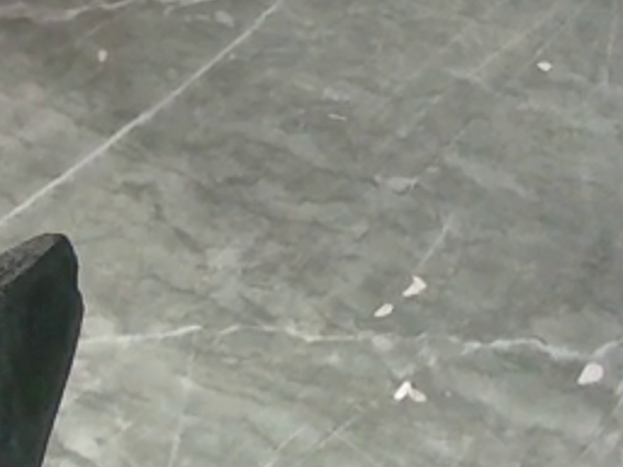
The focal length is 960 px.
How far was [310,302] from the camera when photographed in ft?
1.262

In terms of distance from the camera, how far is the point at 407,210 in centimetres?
39.4

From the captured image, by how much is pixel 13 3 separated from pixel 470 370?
0.248 m

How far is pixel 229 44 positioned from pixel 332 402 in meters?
0.156

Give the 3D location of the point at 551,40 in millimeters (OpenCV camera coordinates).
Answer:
(107, -86, 413)

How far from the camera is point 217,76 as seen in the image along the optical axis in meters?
0.409

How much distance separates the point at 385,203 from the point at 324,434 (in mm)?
94

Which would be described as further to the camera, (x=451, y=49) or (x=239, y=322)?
(x=451, y=49)

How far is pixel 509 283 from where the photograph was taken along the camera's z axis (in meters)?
0.387

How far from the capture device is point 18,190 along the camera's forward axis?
0.396 m

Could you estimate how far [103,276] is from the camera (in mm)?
388

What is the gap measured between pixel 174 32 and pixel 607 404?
0.776 feet

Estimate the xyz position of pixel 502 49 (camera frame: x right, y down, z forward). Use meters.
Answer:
(0.084, -0.081, 0.412)

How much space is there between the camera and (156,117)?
404 millimetres

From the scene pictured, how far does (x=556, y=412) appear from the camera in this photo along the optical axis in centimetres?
37.4

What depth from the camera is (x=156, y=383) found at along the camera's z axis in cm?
37.7

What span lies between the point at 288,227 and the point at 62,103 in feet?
0.357

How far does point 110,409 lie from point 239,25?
16.7 centimetres

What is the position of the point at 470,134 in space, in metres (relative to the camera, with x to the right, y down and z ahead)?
(0.068, -0.042, 0.402)
